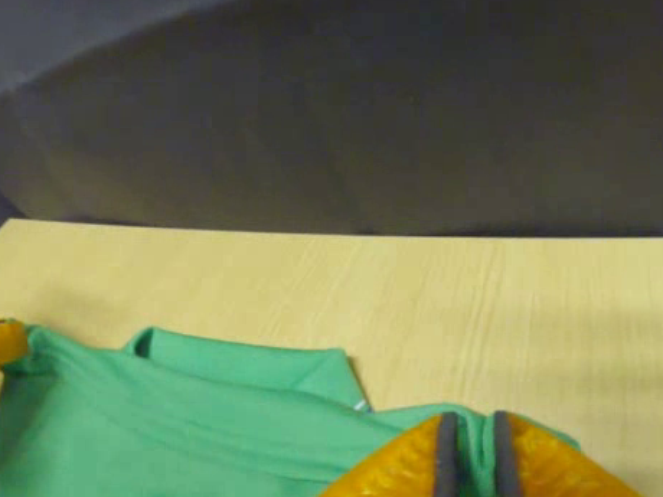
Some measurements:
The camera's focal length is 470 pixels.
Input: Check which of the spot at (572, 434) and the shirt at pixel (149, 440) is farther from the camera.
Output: shirt at pixel (149, 440)
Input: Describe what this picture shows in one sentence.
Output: A gripper with orange fingers and grey tips pinches a piece of green fabric on a light wooden surface, with a dark backdrop behind it and another orange piece at the left edge.
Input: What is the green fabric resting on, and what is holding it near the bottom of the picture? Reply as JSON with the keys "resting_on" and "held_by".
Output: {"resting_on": "light wooden surface", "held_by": "orange gripper fingers with grey tips"}
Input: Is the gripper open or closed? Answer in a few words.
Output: Nearly closed, pinching fabric
